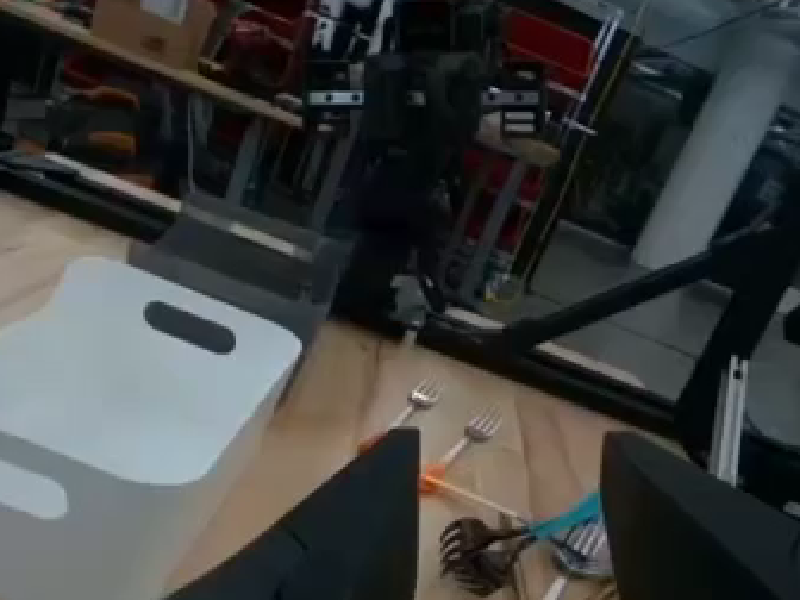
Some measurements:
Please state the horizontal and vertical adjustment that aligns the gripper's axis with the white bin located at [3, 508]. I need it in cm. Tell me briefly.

Go 18 cm to the left and 10 cm down.

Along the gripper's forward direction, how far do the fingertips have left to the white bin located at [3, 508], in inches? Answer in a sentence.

The axial distance from the jaws to the white bin located at [3, 508] is 6 in.

